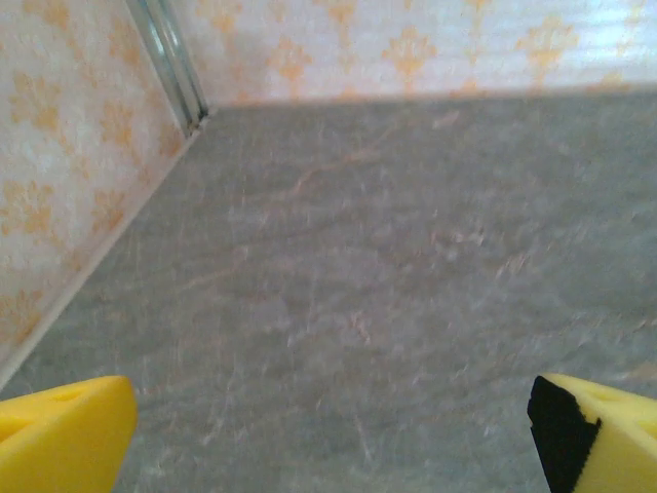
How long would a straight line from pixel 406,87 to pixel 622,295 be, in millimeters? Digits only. 335
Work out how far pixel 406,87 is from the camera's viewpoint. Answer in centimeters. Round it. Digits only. 48
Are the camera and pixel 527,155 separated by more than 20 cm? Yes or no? yes
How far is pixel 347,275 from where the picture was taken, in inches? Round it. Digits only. 11
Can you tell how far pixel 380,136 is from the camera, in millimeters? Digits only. 405
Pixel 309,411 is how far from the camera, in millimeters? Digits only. 219
